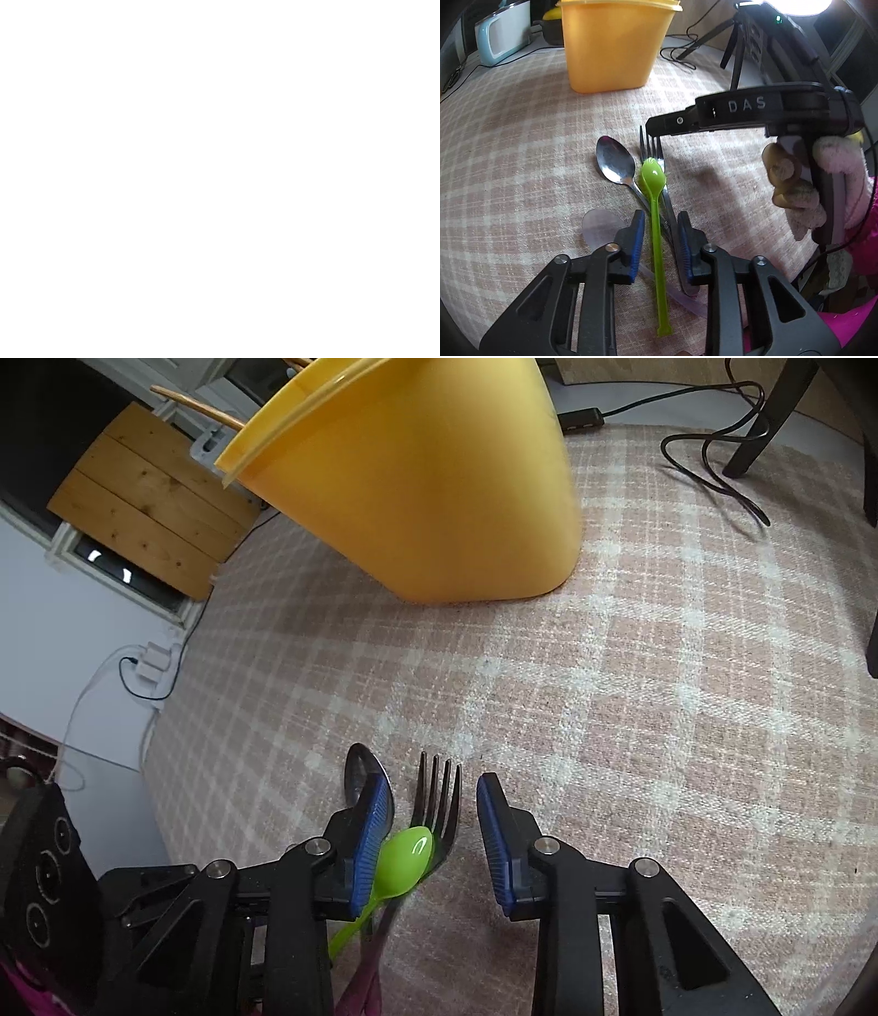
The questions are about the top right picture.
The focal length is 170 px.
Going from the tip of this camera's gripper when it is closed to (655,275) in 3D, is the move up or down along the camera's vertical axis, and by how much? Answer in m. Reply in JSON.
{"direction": "down", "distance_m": 0.050}

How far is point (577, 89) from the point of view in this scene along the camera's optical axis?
190 mm

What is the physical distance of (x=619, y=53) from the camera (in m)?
0.16

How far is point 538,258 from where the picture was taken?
106mm

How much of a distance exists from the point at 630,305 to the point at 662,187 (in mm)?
115

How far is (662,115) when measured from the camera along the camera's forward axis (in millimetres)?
140

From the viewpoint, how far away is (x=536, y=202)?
127mm

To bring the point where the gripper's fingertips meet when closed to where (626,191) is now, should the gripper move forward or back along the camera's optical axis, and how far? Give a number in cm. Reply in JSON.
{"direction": "forward", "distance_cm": 2.8}

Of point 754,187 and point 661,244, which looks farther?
point 754,187

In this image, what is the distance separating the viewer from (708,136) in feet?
0.73

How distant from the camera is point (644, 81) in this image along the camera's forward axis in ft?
0.74

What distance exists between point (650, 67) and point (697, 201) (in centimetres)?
18.9

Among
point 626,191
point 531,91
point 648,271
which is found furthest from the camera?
point 531,91

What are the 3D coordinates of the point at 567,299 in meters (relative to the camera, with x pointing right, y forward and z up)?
(-0.040, 0.049, -0.054)

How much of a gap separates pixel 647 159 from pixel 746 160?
146mm

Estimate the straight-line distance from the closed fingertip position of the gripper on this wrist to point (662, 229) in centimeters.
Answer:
2.6

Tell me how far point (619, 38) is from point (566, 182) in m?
0.16

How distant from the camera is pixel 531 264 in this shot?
101mm

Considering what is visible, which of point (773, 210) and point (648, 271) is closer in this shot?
point (648, 271)

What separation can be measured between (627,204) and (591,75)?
16.2cm

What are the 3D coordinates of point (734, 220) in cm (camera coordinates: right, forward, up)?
(8.4, 17.4, -5.3)

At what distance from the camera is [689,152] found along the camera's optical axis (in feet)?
0.66

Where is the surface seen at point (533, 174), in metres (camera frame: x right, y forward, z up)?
(-0.128, 0.137, -0.001)

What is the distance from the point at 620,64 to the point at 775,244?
0.31 metres

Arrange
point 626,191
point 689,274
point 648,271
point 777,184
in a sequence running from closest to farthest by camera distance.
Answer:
point 689,274 → point 777,184 → point 648,271 → point 626,191

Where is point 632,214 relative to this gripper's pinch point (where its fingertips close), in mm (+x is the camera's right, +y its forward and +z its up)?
(-25, 20, -3)

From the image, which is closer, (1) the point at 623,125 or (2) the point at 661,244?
(2) the point at 661,244
